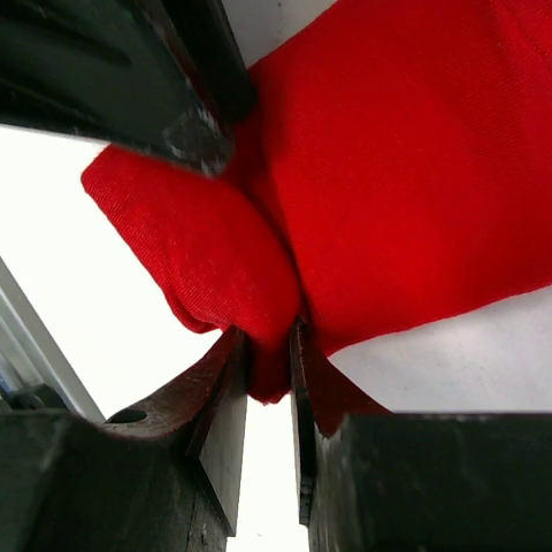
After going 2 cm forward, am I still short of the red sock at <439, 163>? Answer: No
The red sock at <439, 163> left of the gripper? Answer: No
